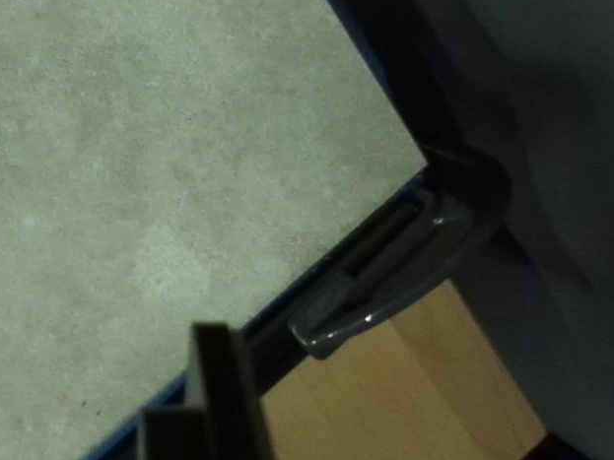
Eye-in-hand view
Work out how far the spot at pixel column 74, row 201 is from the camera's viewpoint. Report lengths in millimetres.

Estimated at 379 mm.

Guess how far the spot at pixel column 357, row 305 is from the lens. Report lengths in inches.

Its depth is about 16.3 in.

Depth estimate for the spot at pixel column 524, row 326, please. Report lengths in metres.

It's roughly 0.674 m from the lens.

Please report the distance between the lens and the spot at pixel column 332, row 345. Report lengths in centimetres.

Around 41.4 cm.

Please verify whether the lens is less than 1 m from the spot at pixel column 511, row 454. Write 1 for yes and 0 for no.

1

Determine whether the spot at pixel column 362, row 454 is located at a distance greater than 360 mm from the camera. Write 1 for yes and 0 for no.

1

